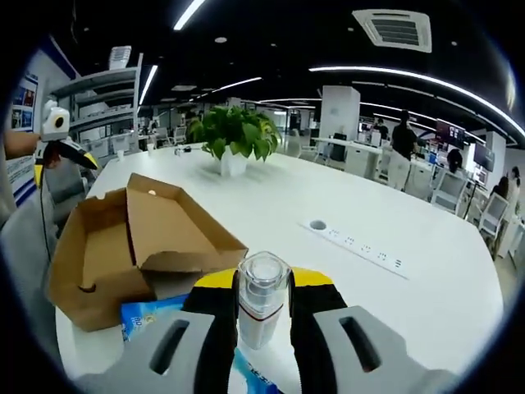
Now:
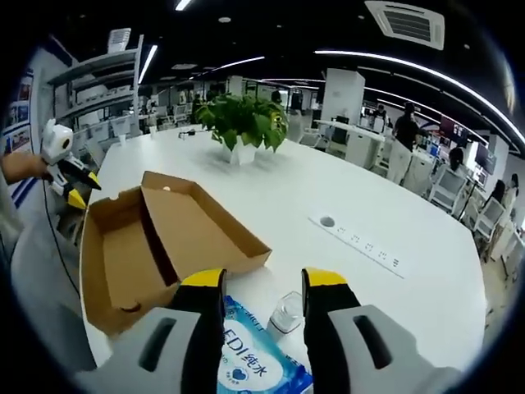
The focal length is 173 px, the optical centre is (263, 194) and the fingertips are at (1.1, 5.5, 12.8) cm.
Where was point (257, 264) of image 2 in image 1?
[231, 261]
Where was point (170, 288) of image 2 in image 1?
[126, 271]
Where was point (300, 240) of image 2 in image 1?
[287, 243]
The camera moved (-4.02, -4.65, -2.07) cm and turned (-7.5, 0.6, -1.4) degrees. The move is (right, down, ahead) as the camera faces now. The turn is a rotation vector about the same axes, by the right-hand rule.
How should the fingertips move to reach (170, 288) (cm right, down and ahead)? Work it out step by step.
In image 1: (126, 271)
Lens distortion: noticeable, but triangulation still works here
With the camera's turn undone = (126, 271) rotated by (7.5, -0.6, 1.4) degrees = (128, 243)
Parallax in y = 243 - 288 = -45 px
Pixels from centre = 243 - 194 = 49 px
Depth = (focal length × move down - pixels from centre × move ahead) / parallax = (173 × (-4.65) - 49 × (-2.07)) / (-45) = (-804.45 - (-101.43)) / (-45) = -703.02 / (-45) = 15.6 cm
Right of the camera ≈ -10.7 cm
Down from the camera ≈ 10.9 cm
From the fingertips = (right, down, depth) - fingertips = (-10.7, 10.9, 15.6) - (1.1, 5.5, 12.8) = (-11.8, 5.4, 2.8) cm
Between the fingers? no
